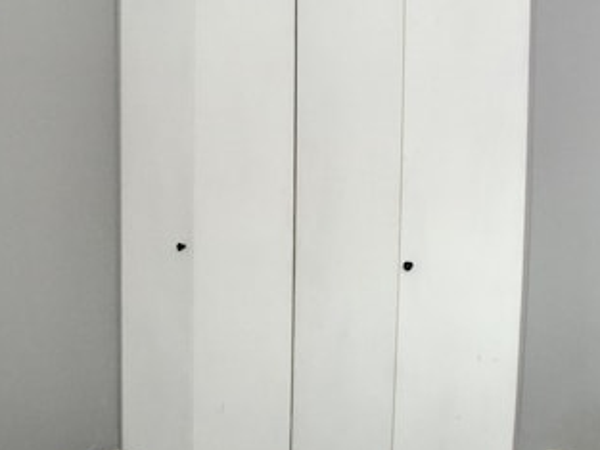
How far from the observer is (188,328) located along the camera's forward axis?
3.58m

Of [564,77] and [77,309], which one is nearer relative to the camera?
[564,77]

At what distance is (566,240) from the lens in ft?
9.37

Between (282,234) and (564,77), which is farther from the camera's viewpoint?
(282,234)

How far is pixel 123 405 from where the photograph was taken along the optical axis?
3817 millimetres

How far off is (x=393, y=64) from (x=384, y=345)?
1000mm

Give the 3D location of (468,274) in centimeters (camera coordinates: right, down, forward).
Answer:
(57, 17, 302)

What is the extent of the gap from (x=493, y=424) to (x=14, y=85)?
217 cm

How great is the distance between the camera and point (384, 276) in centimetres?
317

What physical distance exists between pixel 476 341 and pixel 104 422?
1716 mm

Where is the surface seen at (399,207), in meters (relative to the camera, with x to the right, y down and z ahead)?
(0.35, -0.06, 3.13)

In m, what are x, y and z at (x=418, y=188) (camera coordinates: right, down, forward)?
(0.41, -0.12, 3.09)

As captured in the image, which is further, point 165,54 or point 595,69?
point 165,54

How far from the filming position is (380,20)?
3.13 m

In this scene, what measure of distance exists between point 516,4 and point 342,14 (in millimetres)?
621

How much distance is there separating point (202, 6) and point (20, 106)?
821 mm

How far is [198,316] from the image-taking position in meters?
3.55

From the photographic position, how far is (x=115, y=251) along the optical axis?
12.4 feet

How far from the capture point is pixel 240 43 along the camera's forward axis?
3.41 m

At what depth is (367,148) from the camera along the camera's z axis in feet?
10.4

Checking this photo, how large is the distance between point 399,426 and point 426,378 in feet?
0.69
